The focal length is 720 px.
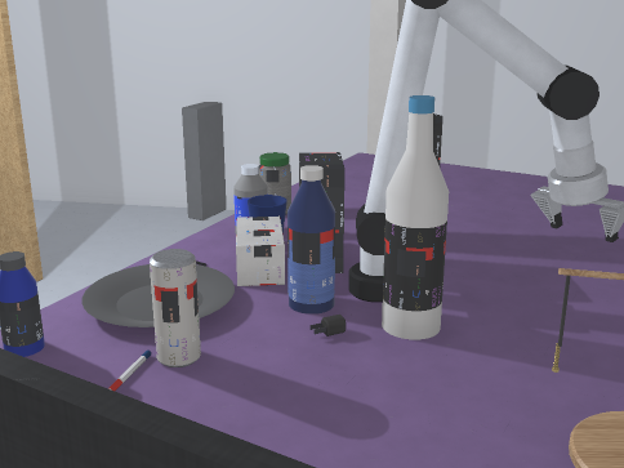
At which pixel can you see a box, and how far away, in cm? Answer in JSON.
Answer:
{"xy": [259, 252], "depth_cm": 105.9}

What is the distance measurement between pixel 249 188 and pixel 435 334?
1.480 ft

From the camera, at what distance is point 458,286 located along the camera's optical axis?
107.7 centimetres

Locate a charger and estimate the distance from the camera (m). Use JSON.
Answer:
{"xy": [330, 325], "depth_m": 0.923}

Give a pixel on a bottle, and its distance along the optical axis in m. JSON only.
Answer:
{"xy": [311, 245], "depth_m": 0.957}

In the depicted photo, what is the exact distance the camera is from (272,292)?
3.470ft

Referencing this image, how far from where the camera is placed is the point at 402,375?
2.777 ft

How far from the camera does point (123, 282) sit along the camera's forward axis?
3.474 feet

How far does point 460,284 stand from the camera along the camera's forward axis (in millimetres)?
1085

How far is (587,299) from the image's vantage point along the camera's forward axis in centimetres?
103.8

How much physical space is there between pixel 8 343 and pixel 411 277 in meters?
0.500

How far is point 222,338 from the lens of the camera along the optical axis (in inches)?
36.48

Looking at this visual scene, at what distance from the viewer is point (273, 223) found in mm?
1144

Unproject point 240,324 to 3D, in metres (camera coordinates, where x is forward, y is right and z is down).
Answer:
(0.963, -0.095, 0.120)

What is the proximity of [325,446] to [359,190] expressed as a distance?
2.849 feet

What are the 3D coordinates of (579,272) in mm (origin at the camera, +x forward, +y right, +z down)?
(627, 227, 33)

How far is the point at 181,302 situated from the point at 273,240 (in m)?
0.273

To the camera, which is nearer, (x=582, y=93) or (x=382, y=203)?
(x=582, y=93)
